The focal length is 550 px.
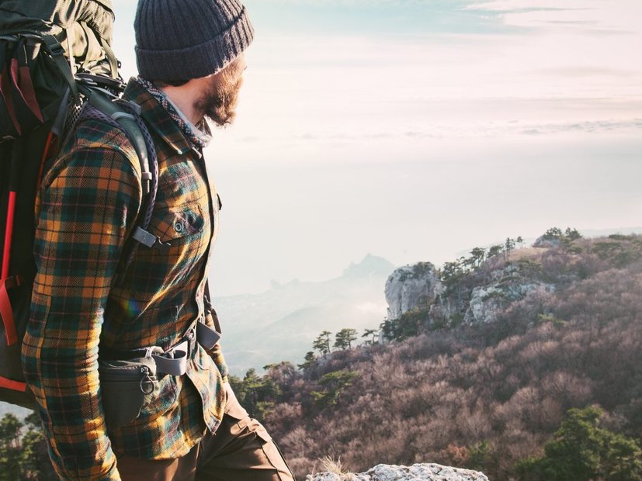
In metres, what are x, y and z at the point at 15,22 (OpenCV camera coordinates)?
(-1.02, -0.73, 1.72)

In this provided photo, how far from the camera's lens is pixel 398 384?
69.2 feet

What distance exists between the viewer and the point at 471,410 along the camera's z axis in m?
17.3

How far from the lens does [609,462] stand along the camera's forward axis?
11.9 m

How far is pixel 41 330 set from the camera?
1575 mm

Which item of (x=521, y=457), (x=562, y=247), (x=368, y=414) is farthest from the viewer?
(x=562, y=247)

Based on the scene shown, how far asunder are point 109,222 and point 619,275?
29961 mm

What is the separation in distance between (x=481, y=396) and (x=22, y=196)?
18393 mm

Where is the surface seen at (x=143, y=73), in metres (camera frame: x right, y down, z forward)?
(-0.70, -0.66, 2.07)

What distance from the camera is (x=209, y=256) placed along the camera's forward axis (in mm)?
2128

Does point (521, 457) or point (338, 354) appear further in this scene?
point (338, 354)

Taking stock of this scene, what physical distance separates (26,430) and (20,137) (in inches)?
812

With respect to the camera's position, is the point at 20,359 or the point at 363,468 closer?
the point at 20,359

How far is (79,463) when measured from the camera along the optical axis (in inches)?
64.7

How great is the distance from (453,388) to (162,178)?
1912 cm

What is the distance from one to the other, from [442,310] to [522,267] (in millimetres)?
4990

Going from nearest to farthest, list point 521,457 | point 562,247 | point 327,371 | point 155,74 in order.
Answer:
point 155,74 < point 521,457 < point 327,371 < point 562,247

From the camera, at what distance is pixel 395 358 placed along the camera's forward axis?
84.3ft

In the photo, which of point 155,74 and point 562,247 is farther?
point 562,247

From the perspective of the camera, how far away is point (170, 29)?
2.02 metres

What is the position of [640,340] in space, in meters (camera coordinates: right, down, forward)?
(10.44, 3.29, 19.45)

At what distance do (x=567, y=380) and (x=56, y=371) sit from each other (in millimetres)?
18533

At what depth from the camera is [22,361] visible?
163 cm
